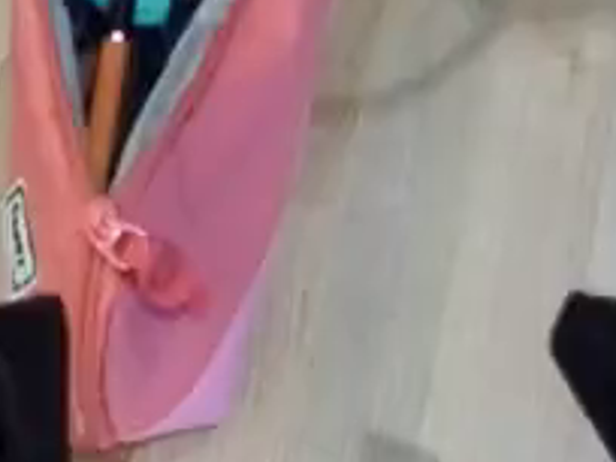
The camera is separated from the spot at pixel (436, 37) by 453 mm.
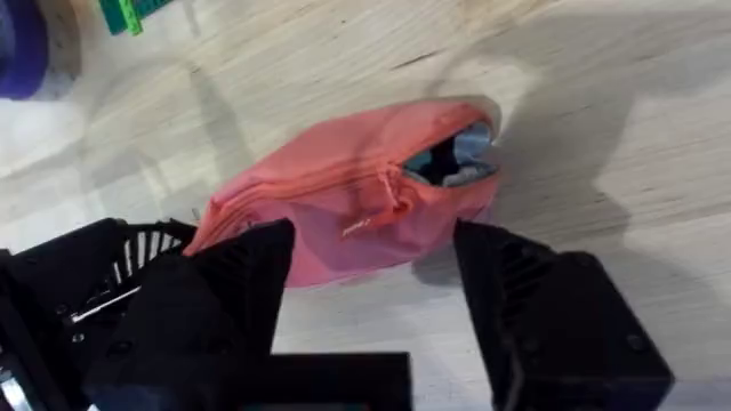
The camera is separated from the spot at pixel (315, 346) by 332 mm.
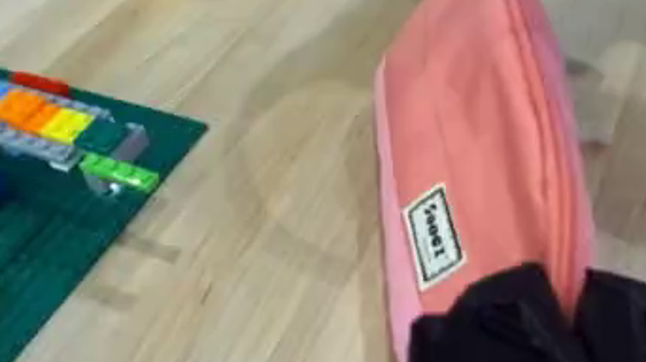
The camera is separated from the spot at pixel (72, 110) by 305 mm.
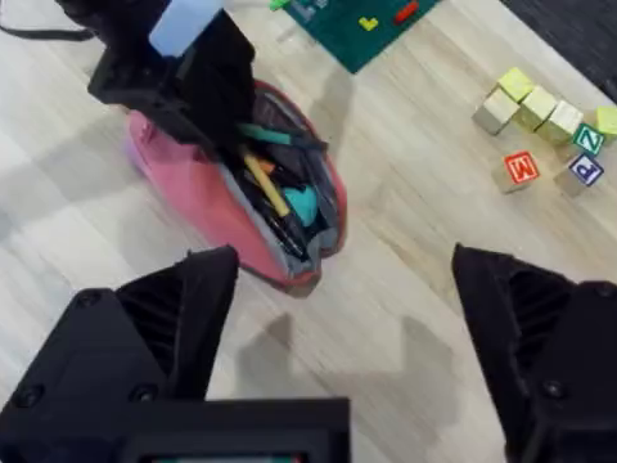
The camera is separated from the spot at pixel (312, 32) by 506 mm.
